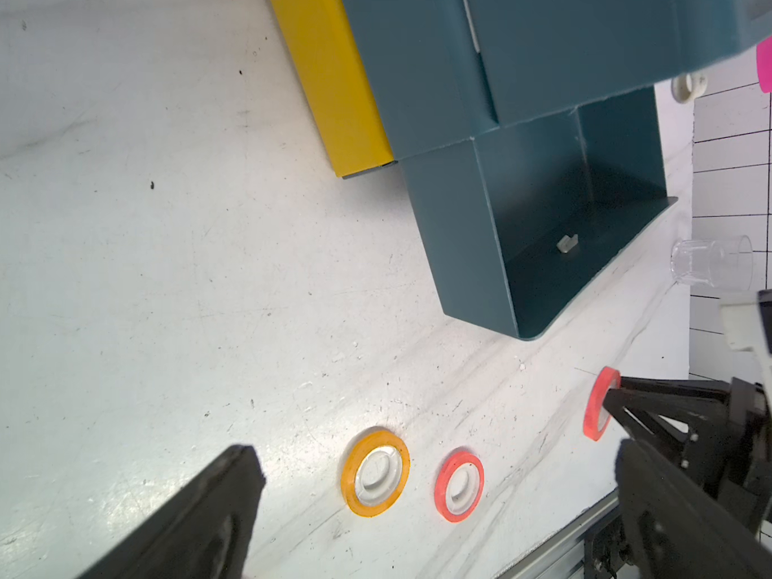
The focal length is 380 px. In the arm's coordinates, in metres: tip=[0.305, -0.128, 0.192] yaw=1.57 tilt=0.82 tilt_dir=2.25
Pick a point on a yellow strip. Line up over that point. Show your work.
Yellow strip: pixel (311, 27)
Going straight down, the gripper lands at: (239, 333)
Gap right in the picture: about 0.025 m
Gap up in the picture: about 0.161 m
Picture right, in the arm's axes = (cos(yaw), sin(yaw)) = (cos(1.57), sin(1.57)) = (0.001, 1.000)
Picture up, in the arm's axes = (-sin(yaw), cos(yaw)) = (-1.000, 0.001)
Move = gap right * picture right + gap up * picture up = 0.025 * (0.001, 1.000) + 0.161 * (-1.000, 0.001) = (-0.161, 0.025) m
New position = tip + move = (0.305, -0.128) + (-0.161, 0.025) = (0.144, -0.103) m
Distance to move = sqrt((-0.161)^2 + 0.025^2) = 0.163 m
Lined up before the move (within 0.02 m)? 0.163 >= 0.02, so no
